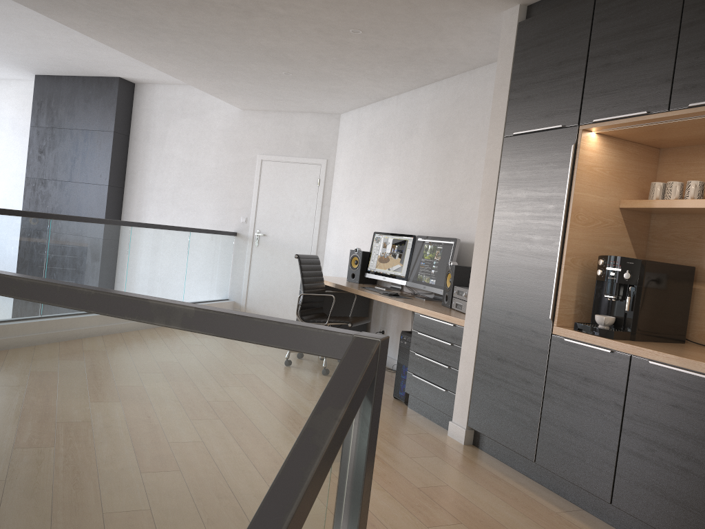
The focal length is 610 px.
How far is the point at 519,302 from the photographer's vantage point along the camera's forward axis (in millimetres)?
3447

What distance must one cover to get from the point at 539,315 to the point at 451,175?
219 cm

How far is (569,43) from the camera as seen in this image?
3.28 m

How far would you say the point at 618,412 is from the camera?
2784mm

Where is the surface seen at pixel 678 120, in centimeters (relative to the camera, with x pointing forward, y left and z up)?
(274, -146, 64)

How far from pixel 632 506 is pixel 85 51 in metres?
7.17

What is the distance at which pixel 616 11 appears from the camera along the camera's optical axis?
3004mm

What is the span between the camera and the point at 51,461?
4.46 feet

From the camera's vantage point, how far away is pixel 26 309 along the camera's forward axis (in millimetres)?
1384

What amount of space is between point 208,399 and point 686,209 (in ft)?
8.83

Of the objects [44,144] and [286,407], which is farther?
[44,144]

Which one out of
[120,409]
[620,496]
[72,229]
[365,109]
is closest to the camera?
[120,409]

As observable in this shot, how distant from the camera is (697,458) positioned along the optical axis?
95.7 inches

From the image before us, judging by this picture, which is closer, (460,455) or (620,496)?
(620,496)

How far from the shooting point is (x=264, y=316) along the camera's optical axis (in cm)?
120

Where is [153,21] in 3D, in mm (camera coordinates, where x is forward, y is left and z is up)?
(4816, 1567, 1914)

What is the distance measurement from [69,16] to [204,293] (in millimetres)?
3533

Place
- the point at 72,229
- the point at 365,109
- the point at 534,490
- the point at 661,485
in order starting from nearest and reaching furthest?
the point at 661,485 → the point at 534,490 → the point at 72,229 → the point at 365,109

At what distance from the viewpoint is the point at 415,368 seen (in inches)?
172

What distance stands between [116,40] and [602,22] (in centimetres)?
420

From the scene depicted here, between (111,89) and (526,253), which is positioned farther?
(111,89)

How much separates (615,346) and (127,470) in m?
2.30

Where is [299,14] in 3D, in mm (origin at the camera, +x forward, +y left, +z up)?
(4289, 370, 1753)
